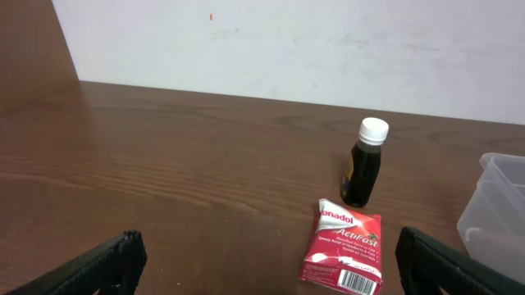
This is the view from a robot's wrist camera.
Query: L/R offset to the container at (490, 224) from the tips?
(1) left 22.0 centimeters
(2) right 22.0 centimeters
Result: (2) right 22.0 centimeters
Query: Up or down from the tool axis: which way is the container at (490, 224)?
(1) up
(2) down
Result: (2) down
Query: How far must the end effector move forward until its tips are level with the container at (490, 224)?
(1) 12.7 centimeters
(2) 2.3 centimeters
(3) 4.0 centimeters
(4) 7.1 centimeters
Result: (1) 12.7 centimeters
